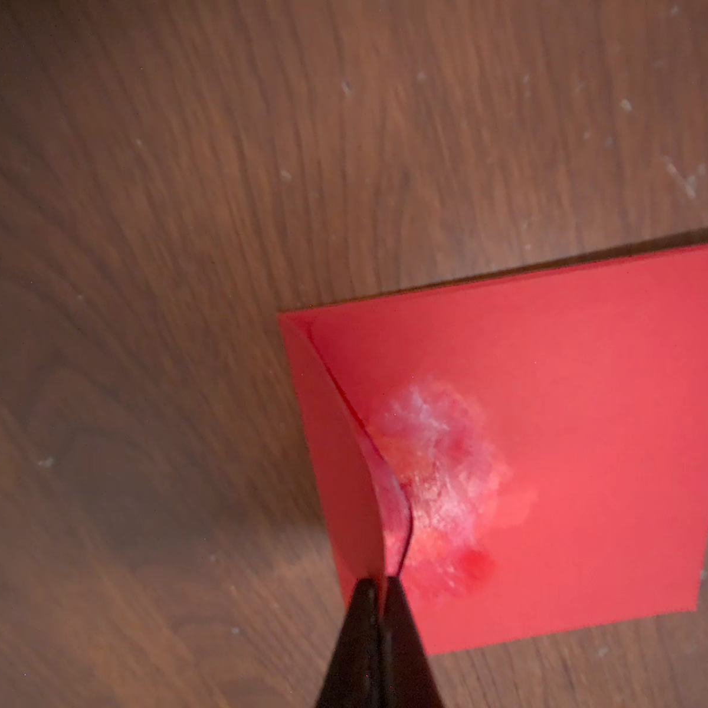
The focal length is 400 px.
Question: How far must the end effector move forward until its tips are level with the envelope located at (589, 429)?
1. 2.4 cm 2. 1.3 cm
Answer: 1.

Question: Which way must you shift to be aligned with the envelope located at (589, 429): left or right?
1. left 2. right
Answer: 2.

Question: I'm the arm. In my wrist camera, how far is the envelope located at (589, 429) above or below where I'm pointing?
1. up 2.7 cm 2. down 2.7 cm
Answer: 1.

